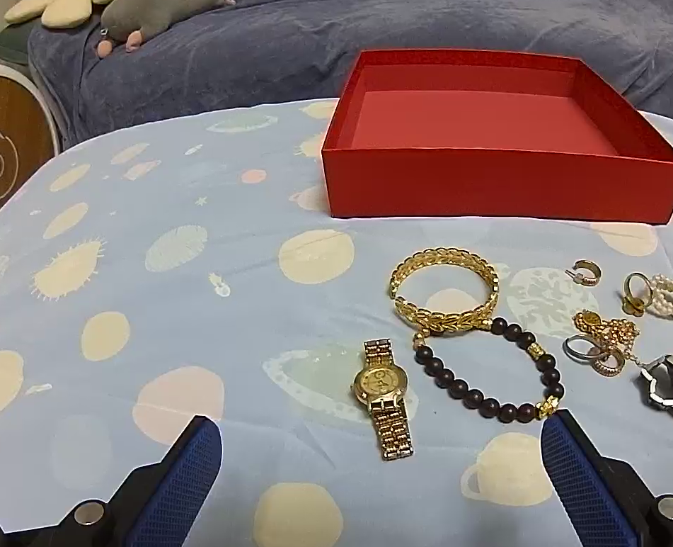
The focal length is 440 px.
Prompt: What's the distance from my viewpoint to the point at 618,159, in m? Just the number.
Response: 0.22

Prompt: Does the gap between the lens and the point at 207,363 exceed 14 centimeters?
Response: yep

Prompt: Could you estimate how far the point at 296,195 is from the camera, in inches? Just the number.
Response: 12

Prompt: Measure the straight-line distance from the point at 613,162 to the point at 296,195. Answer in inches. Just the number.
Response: 9

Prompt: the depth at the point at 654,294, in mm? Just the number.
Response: 197

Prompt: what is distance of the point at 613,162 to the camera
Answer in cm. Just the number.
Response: 22

